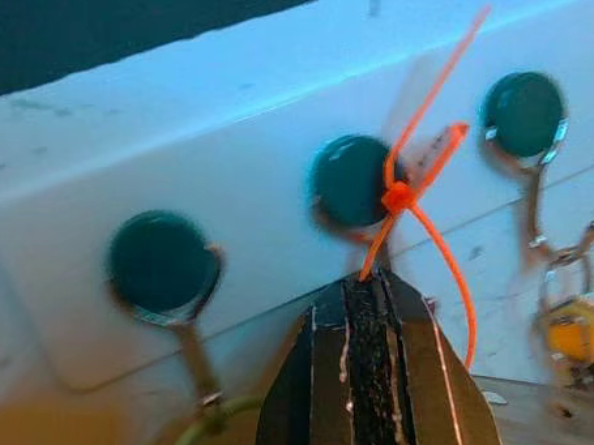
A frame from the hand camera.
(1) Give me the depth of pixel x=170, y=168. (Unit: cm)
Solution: Depth: 10.1 centimeters.
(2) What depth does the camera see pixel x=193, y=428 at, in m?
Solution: Somewhere near 0.109 meters.
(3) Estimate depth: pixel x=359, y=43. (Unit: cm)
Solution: Depth: 11.0 centimeters.
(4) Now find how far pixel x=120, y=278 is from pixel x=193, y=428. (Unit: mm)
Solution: Close to 35 millimeters.
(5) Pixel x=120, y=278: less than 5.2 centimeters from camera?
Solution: No
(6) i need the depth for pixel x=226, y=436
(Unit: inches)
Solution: I'd estimate 4.4 inches.
